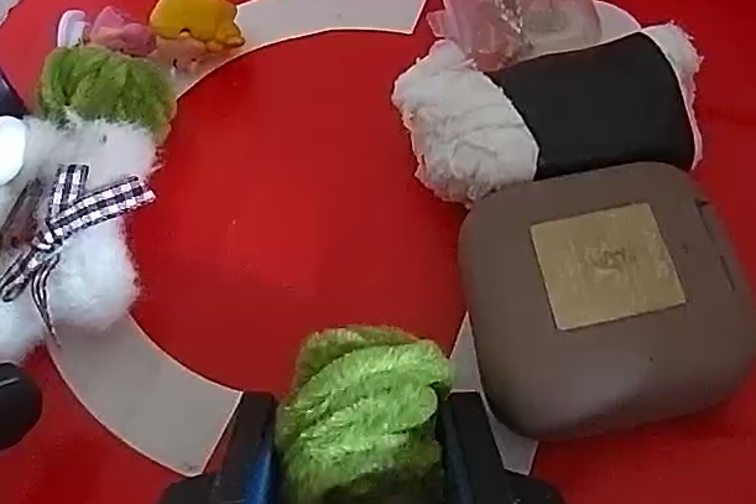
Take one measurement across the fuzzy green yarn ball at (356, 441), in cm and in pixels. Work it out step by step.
Actual span ≈ 2.3 cm
Edge pixels: (274, 438), (441, 446)
Apparent span = sqrt((441 - 274)^2 + (446 - 438)^2) = 167 px
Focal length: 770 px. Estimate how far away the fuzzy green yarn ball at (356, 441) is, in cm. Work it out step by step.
Depth = focal length * actual span / apparent span = 770 * 2.3 / 167 = 10.6 cm
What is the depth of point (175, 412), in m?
0.141
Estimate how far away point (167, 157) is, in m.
0.180
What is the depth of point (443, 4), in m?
0.192
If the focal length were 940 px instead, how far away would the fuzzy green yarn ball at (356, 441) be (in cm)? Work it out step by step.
Depth = focal length * actual span / apparent span = 940 * 2.3 / 167 = 12.9 cm
